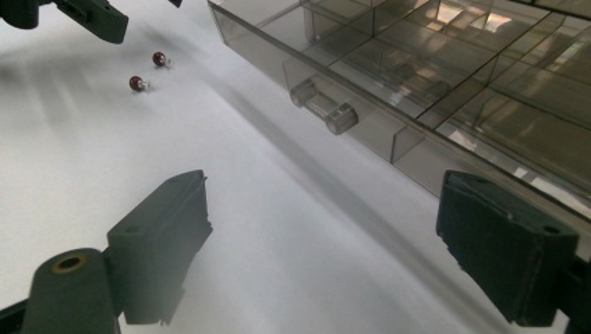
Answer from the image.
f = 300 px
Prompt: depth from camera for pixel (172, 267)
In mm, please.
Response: 74 mm from the camera.

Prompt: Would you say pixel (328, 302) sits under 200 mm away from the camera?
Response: yes

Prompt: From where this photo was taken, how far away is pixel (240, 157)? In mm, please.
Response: Its depth is about 179 mm.

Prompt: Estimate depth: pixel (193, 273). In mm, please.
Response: Depth: 137 mm.

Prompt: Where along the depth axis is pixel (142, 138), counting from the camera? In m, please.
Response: It's 0.200 m away.

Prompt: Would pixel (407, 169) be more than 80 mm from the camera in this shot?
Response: yes

